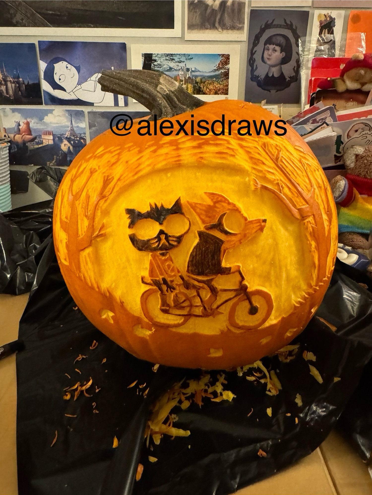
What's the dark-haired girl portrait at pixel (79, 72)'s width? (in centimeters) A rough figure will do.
About 15 centimeters
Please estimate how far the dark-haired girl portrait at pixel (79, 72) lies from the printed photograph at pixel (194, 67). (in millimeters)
About 207 millimeters
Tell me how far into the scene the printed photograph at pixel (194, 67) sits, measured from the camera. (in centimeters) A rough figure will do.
About 87 centimeters
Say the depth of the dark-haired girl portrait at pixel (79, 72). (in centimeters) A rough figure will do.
About 88 centimeters
